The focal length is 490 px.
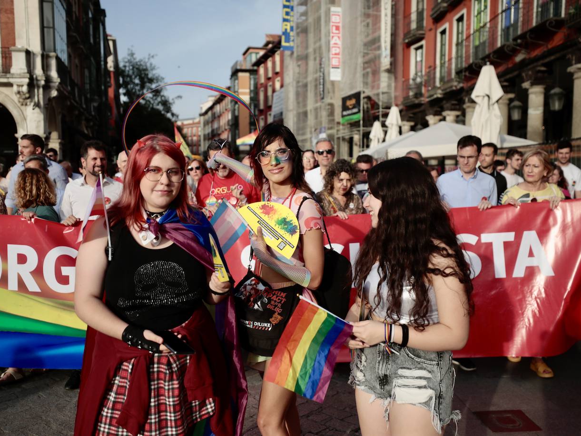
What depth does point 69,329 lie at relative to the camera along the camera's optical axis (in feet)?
13.9

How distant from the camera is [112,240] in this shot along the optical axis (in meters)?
2.02

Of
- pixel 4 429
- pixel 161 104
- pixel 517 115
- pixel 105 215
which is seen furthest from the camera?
pixel 161 104

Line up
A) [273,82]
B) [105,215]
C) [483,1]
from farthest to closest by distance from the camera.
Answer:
[273,82] → [483,1] → [105,215]

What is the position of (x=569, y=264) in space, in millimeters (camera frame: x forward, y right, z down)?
(4218, 2368, 394)

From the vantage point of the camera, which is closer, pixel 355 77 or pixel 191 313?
pixel 191 313

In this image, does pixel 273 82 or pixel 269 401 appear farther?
pixel 273 82

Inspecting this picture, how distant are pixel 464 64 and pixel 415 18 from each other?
6477 millimetres

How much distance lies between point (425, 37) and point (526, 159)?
23304mm

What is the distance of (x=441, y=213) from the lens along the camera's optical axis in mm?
1986

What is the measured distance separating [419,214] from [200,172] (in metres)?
5.31

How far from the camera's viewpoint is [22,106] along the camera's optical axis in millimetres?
19197

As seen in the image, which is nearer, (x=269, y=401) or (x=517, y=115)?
(x=269, y=401)

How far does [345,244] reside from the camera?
4.44 meters

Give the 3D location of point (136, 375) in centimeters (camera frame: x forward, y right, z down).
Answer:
(195, -61, 62)

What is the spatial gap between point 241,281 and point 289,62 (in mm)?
44327

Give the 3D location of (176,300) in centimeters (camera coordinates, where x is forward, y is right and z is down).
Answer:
(207, -48, 34)

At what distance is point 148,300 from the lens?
2027 millimetres

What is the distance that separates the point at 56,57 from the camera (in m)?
19.8

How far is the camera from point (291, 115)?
43.3 metres

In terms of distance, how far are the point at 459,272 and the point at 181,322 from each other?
1.15 m

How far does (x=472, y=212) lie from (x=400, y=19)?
26425 millimetres

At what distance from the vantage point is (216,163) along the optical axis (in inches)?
131
